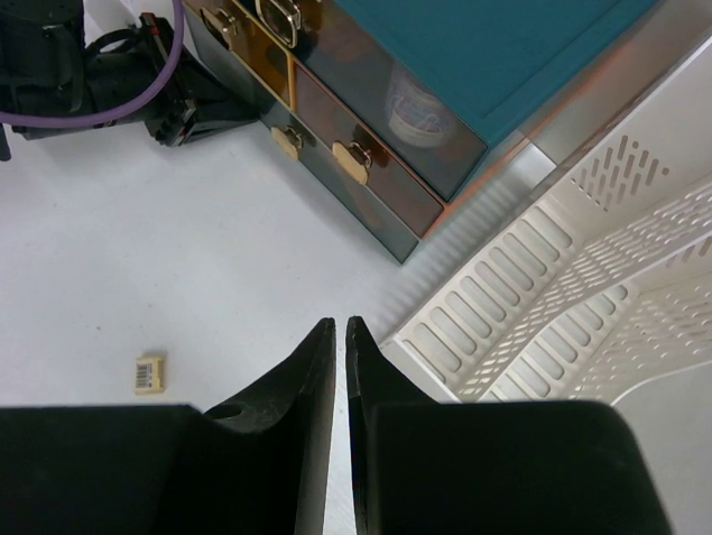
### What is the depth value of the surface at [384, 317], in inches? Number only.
17.3

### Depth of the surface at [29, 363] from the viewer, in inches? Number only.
15.5

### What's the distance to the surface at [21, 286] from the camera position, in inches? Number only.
16.2

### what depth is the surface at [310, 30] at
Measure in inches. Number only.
11.5

